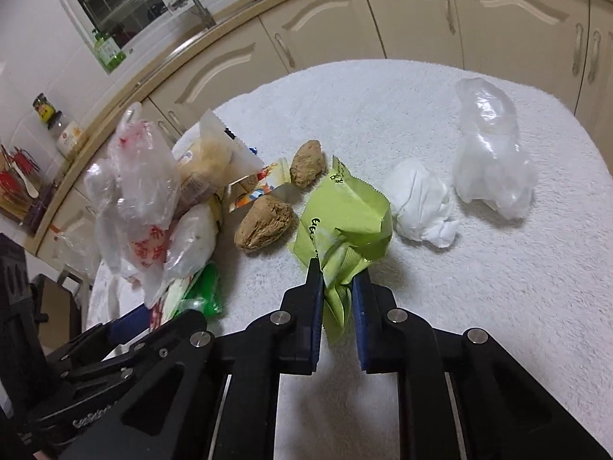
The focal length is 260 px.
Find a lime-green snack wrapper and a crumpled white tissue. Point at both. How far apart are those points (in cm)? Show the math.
Lime-green snack wrapper: at (345, 212), depth ≈ 10.5 cm
Crumpled white tissue: at (419, 202), depth ≈ 12.0 cm
Gap in the image plane ≈ 3.6 cm
Depth gap = 12.0 − 10.5 = 1.5 cm
Total distance = √(gap in the image plane² + depth gap²) = √(3.6² + 1.5²) = 3.9 cm
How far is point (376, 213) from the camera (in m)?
0.100
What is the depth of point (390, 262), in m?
0.131
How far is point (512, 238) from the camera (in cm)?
10.9
